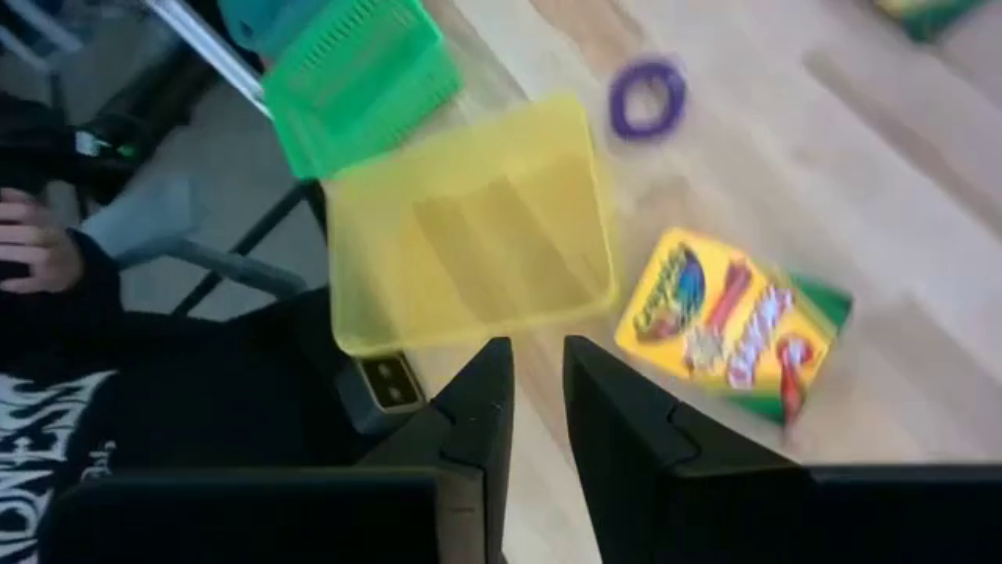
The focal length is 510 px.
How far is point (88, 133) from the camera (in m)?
0.575
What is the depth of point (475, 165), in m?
0.345
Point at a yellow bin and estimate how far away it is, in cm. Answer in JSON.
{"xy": [468, 249], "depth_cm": 37.2}
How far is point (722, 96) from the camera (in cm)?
30.6
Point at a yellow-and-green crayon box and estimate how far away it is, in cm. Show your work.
Pixel: (728, 328)
Edges: (703, 385), (757, 264)
Size in the image = √((757 − 703)² + (385 − 264)²) = 133 px
Actual size ≈ 6.9 cm
Distance = focal length × actual size / size in the image = 510 × 6.9 / 133 = 26.5 cm
